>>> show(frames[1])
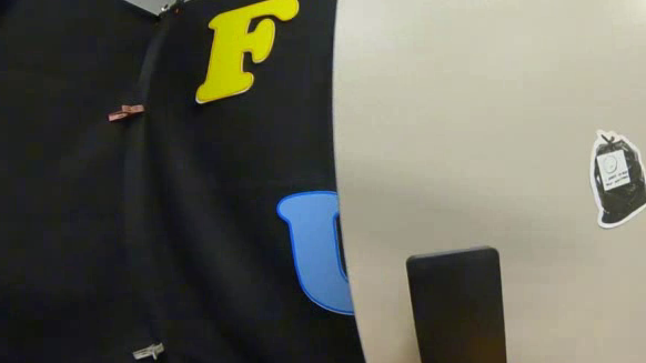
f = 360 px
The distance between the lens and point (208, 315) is 76 cm.
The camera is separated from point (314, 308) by 70 cm.
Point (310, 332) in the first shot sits 70 cm from the camera.
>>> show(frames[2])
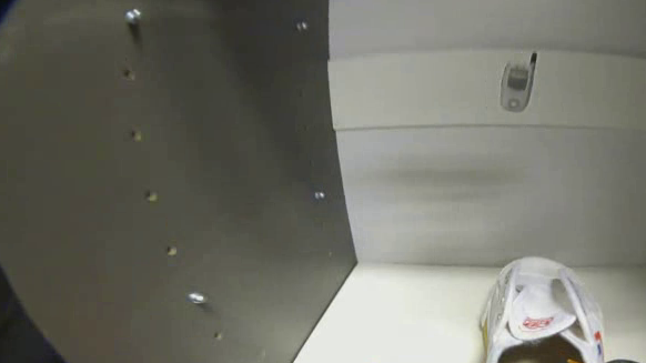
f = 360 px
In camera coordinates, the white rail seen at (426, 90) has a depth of 28 cm.
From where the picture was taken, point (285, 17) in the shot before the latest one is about 80 cm away.
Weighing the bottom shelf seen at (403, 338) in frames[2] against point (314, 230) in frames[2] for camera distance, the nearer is the bottom shelf seen at (403, 338) in frames[2].
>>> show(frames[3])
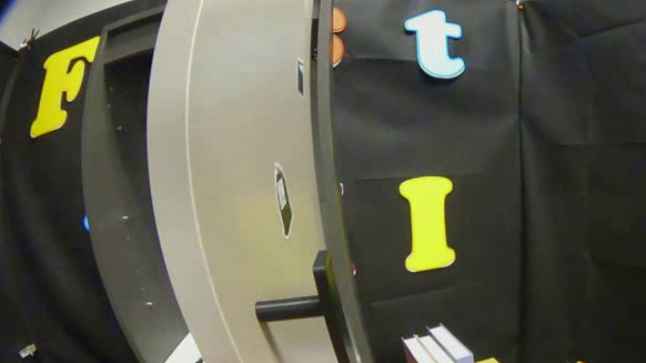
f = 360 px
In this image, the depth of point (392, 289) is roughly 92 cm.
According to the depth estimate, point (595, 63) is 70 cm from the camera.
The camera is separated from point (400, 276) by 92 cm.
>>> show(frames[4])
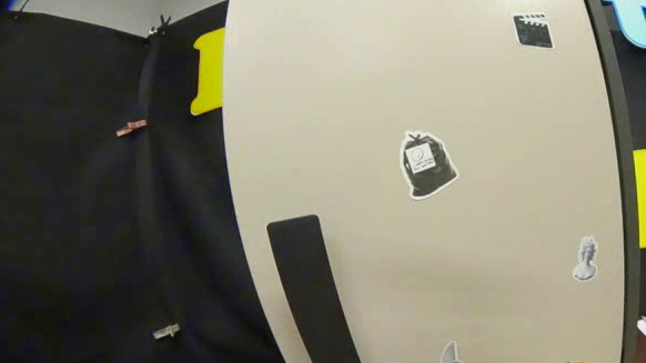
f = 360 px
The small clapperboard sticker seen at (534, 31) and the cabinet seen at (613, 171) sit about 16 cm from each other.
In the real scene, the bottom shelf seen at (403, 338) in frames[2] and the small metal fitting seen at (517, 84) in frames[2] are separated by 24 cm, point to point.
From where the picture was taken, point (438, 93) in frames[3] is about 94 cm away.
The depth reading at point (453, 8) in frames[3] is 96 cm.
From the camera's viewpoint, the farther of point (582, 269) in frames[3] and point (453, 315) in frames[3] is point (453, 315) in frames[3].
